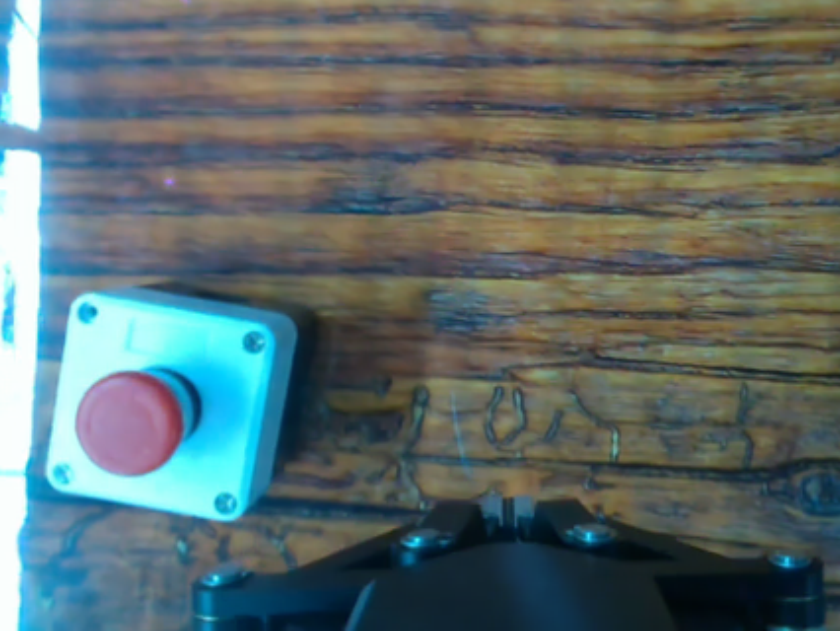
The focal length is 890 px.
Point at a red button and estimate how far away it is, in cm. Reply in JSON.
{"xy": [131, 420], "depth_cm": 28.2}
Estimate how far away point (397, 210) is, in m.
0.375
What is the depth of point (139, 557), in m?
0.382
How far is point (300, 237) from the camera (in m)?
0.376
